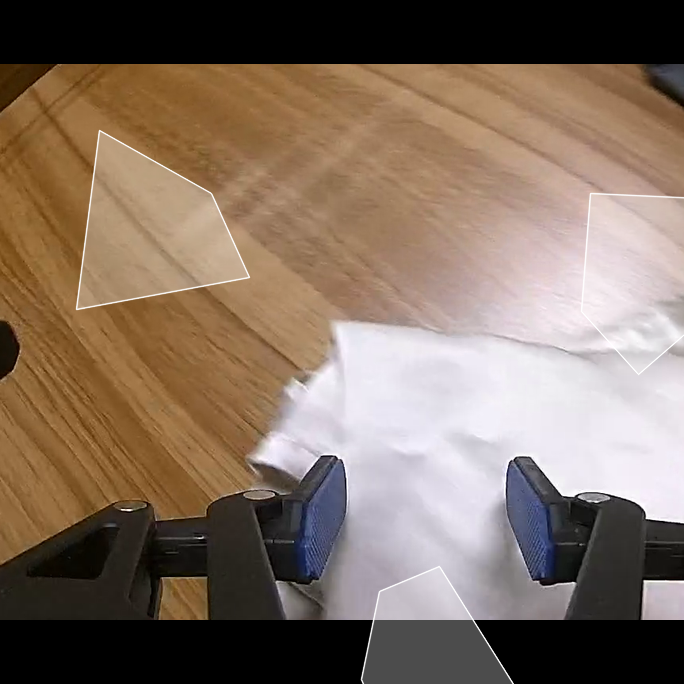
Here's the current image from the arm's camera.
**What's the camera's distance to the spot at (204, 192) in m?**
Approximately 0.302 meters

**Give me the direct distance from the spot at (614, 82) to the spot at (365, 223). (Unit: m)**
Approximately 0.170 meters

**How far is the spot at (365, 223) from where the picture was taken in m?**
Approximately 0.274 meters

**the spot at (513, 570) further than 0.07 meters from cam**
Yes

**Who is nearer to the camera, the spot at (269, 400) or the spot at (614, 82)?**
The spot at (269, 400)

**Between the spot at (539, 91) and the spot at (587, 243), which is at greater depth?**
The spot at (539, 91)

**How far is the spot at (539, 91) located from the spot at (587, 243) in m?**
Approximately 0.105 meters

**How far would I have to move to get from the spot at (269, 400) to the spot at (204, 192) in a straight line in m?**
Approximately 0.126 meters

